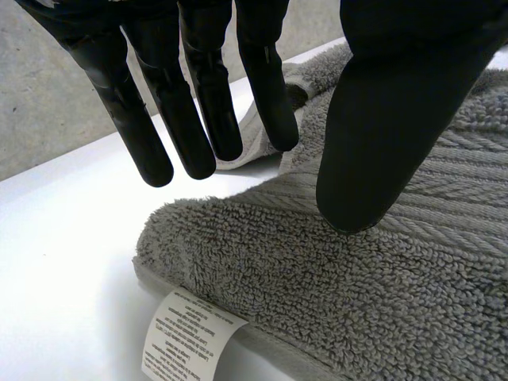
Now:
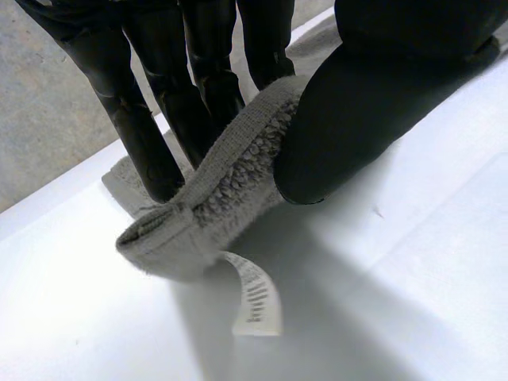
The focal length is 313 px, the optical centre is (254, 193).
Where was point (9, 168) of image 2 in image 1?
out of view
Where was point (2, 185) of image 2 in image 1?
out of view
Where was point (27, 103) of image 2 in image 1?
out of view
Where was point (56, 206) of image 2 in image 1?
out of view
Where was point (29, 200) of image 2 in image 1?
out of view
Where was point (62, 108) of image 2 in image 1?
out of view
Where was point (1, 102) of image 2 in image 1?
out of view
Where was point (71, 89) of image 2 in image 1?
out of view
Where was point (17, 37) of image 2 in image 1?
out of view
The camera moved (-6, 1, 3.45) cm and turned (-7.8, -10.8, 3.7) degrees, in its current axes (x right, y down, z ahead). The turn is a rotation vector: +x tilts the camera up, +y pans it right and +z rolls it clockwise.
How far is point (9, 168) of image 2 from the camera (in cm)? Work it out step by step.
Match in image 1: out of view, so can't triangulate
Estimated depth ≈ 52.1 cm
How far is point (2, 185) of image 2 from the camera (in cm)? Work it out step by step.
Match in image 1: out of view, so can't triangulate
Estimated depth ≈ 52.5 cm
